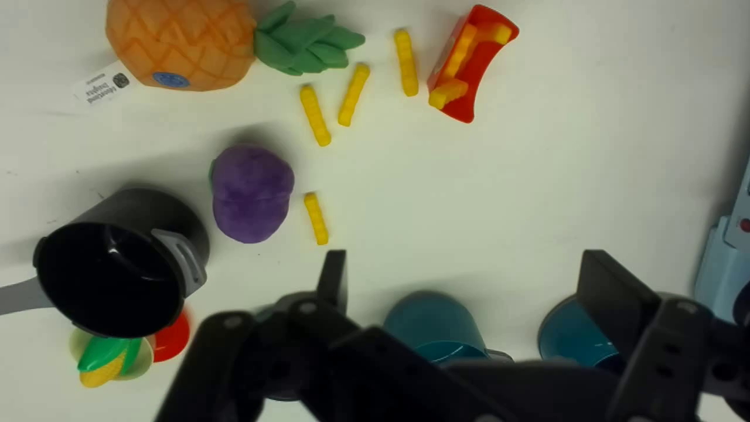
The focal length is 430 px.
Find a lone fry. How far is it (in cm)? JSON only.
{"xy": [316, 219], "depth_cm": 42.1}
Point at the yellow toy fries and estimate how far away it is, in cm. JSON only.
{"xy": [354, 95], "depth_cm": 36.8}
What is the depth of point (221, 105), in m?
0.373
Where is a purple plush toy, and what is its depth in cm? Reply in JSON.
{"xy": [251, 194], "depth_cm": 35.2}
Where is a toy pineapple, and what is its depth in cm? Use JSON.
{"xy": [182, 41], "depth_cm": 27.9}
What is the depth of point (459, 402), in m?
0.074
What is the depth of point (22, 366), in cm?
49.3
